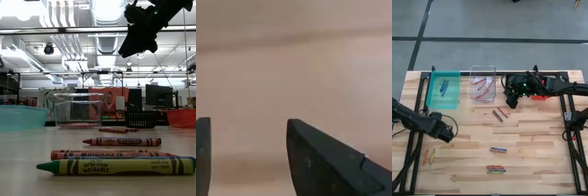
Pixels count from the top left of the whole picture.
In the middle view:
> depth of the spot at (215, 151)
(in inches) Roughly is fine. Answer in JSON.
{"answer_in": 6}
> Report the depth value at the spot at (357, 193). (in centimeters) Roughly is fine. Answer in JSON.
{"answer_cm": 7}
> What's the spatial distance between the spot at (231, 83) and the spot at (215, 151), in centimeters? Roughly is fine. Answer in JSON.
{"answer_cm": 4}
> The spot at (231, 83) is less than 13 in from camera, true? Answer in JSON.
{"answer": true}
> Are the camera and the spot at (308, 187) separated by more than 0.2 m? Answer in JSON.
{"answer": false}
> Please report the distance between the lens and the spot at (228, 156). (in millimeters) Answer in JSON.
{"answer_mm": 157}
